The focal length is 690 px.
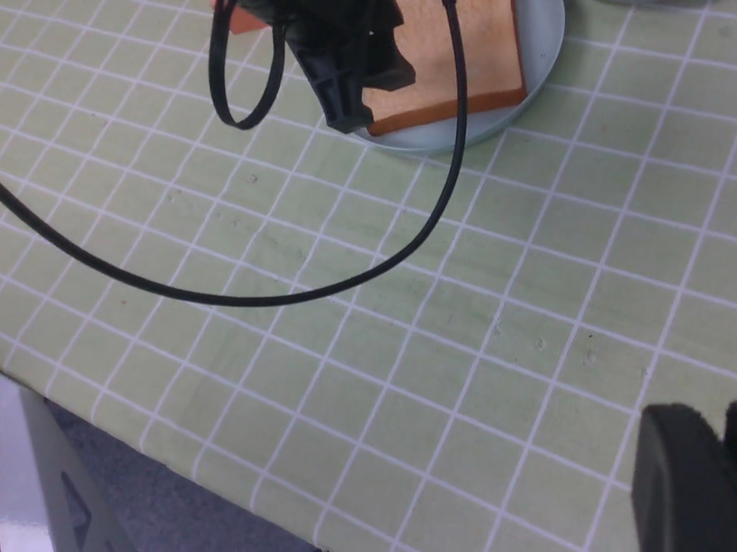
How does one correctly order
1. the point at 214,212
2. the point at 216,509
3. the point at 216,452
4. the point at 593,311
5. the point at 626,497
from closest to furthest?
the point at 626,497 < the point at 593,311 < the point at 216,452 < the point at 214,212 < the point at 216,509

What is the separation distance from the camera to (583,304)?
0.411 metres

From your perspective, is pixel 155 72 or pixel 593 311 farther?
pixel 155 72

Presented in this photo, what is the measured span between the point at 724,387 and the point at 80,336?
1.444 feet

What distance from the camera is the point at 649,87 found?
453 mm

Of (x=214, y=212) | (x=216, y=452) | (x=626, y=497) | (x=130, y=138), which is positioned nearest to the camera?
(x=626, y=497)

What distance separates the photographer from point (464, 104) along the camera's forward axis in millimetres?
456

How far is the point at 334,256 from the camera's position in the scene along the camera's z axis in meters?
0.487

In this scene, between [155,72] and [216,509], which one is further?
[216,509]

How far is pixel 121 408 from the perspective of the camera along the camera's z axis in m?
0.498

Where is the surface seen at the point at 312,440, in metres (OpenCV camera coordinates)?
(-0.035, 0.103, 0.438)

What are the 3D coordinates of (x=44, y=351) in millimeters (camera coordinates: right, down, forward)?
(-240, 57, 544)

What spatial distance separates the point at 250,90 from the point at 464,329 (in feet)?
0.923

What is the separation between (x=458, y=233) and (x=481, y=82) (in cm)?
10.1

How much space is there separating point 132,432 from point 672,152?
0.401 metres

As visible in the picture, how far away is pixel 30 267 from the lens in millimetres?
584

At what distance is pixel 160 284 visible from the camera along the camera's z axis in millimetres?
510

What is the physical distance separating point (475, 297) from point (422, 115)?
13.4cm

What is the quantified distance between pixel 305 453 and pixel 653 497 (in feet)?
1.206

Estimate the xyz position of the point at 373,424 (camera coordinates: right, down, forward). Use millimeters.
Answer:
(3, 91, 428)

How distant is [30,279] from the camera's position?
57.8 centimetres

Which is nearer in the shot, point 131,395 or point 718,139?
point 718,139

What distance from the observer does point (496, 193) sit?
0.462 meters
